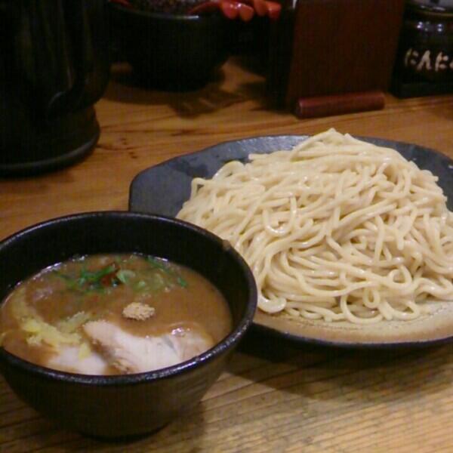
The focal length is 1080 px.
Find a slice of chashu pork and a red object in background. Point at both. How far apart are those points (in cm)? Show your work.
Slice of chashu pork: pixel (145, 346), depth ≈ 61.8 cm
Red object in background: pixel (339, 104), depth ≈ 103.6 cm
Difference in the image plane ≈ 24.1 cm
Depth difference = 103.6 - 61.8 = 41.8 cm
Straight-line distance = sqrt(difference in the image plane^2 + depth difference^2) = sqrt(24.1^2 + 41.8^2) = 48.2 cm
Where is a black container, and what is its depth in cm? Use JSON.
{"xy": [171, 45], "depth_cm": 100.2}
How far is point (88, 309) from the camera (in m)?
0.639
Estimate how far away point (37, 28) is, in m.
0.778
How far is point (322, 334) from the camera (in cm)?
68.0
